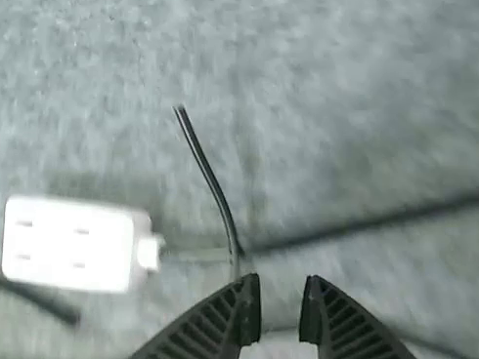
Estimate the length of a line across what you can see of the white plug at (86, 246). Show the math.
Physical size ~ 6.1 cm
Edge pixels: (4, 235), (158, 256)
Apparent size = sqrt((158 - 4)**2 + (256 - 235)**2) = 155 px
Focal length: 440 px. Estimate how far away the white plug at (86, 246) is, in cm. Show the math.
Distance from the camera = focal length * physical size / apparent size = 440 * 6.1 / 155 = 17.3 cm
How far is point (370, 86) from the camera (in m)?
0.18
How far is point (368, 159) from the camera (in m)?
0.18
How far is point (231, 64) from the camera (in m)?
0.19
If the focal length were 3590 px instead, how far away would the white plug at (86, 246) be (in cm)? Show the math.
Distance from the camera = focal length * physical size / apparent size = 3590 * 6.1 / 155 = 141.3 cm
